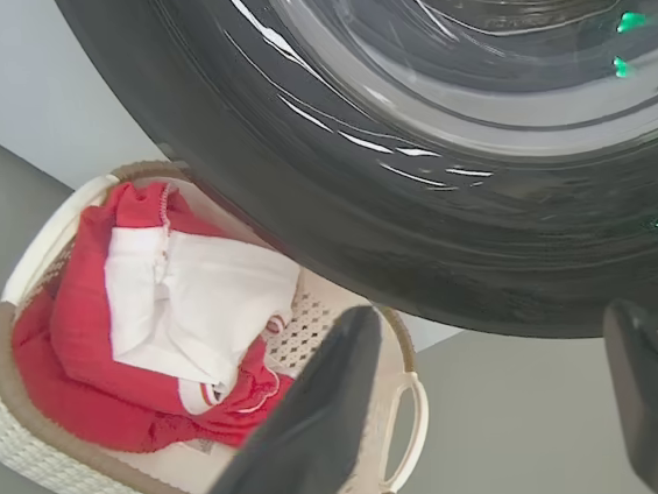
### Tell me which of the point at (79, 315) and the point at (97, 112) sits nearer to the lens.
the point at (79, 315)

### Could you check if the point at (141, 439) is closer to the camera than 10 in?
no

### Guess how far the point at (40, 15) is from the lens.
19.8 in

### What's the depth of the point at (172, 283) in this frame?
17.8 in

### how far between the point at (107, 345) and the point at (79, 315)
1.1 in

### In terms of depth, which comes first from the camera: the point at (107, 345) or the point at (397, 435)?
the point at (107, 345)

